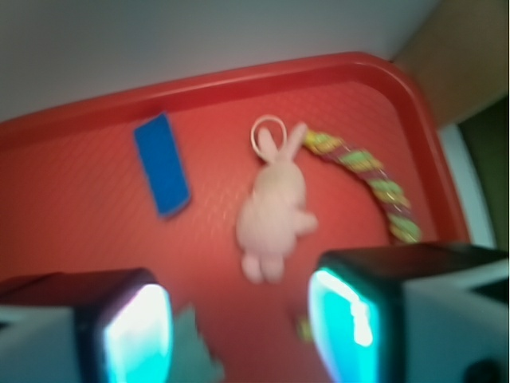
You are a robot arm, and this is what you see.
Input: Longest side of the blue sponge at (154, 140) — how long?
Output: 6.9 centimeters.
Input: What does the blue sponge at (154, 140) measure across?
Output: 2.6 centimeters.
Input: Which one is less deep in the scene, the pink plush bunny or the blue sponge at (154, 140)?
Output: The pink plush bunny.
